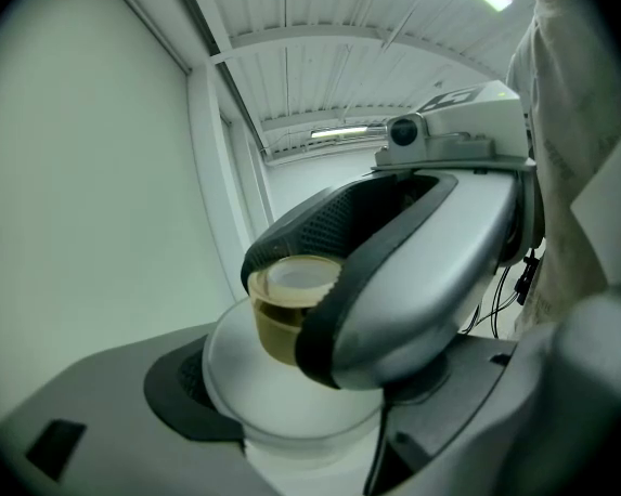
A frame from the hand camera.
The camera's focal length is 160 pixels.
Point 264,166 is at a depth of 3.56 metres.
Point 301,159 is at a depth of 4.02 metres.
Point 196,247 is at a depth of 0.77 metres.
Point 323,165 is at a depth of 4.15 metres.
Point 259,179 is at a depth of 2.61 metres.
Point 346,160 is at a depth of 4.22 metres.
